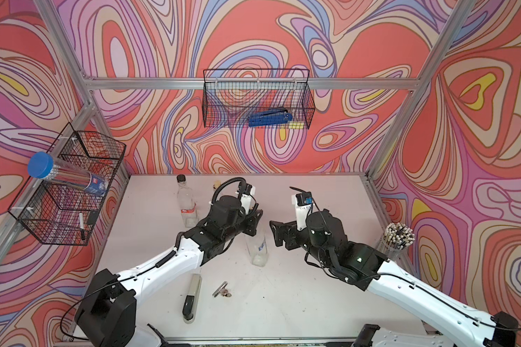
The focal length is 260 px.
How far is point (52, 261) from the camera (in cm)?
77.6
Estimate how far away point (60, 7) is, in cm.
74.4
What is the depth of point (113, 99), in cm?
96.8
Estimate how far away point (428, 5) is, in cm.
75.8
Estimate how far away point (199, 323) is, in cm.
82.4
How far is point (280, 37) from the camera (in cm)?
83.4
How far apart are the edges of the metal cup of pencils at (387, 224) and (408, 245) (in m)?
0.082
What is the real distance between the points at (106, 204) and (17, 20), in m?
0.650
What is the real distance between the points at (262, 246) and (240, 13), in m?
0.730
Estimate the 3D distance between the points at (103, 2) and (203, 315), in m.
0.997
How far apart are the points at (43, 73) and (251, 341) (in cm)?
100.5
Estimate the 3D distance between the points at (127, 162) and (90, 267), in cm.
49.6
